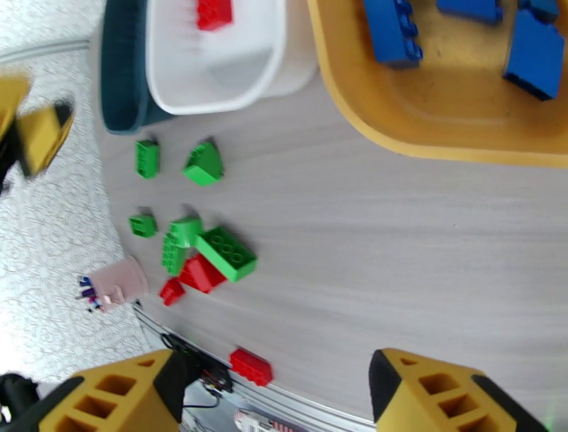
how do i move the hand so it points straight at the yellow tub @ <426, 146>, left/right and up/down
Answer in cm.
Right: 6.0 centimetres, up: 6.0 centimetres.

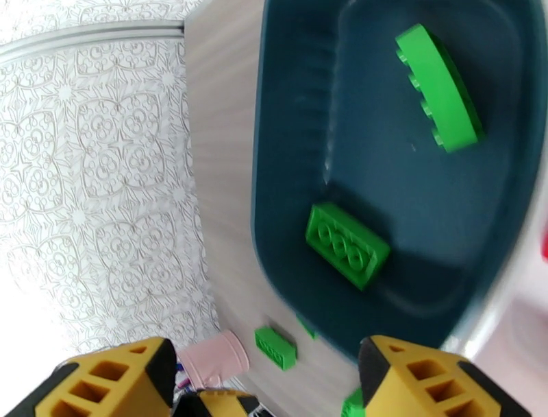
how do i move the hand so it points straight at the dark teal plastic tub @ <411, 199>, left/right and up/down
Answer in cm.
Right: 8.8 centimetres, up: 1.3 centimetres.

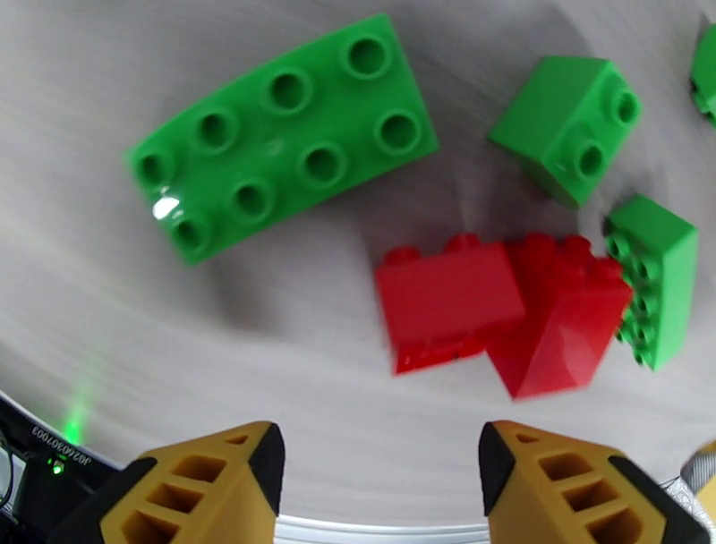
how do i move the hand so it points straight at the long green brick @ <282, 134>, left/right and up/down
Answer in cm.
Left: 1.9 centimetres, up: 7.5 centimetres.

